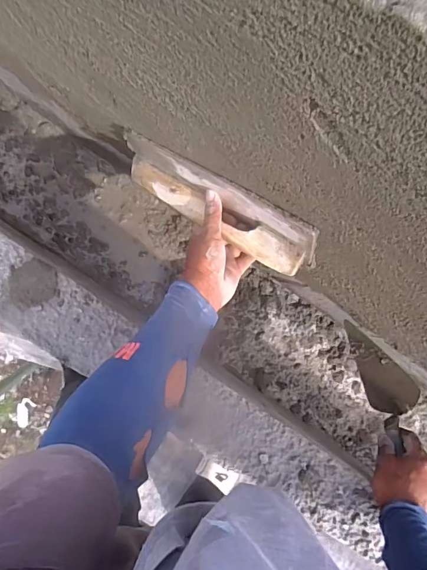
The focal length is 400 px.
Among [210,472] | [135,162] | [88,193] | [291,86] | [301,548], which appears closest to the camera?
[301,548]

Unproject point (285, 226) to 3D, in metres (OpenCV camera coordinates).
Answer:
(0.085, -0.069, 0.476)

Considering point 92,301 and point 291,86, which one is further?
point 92,301

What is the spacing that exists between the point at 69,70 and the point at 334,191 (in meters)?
0.344

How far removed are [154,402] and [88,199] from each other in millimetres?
566

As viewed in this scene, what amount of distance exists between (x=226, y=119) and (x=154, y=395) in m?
0.262

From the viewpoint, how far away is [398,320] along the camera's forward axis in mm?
572

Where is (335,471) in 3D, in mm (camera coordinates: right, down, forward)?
(172, 263, 567)

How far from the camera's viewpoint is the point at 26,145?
0.813m

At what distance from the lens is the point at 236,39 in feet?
0.795

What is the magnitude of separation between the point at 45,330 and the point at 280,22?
0.452 metres

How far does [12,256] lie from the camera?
527 mm

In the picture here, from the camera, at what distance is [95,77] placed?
0.439 m

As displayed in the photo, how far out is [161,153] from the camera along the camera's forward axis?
522 millimetres

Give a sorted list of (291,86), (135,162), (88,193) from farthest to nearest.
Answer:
1. (88,193)
2. (135,162)
3. (291,86)

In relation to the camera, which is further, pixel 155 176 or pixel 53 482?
pixel 155 176

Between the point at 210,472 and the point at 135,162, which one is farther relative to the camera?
the point at 135,162

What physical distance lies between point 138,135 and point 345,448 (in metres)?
0.756

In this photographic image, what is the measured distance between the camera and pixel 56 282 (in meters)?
0.529

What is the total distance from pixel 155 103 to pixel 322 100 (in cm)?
21.0

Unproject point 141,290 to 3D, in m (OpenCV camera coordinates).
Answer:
(-0.149, 0.012, 0.840)

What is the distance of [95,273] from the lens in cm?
82.0

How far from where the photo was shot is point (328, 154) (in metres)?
0.298
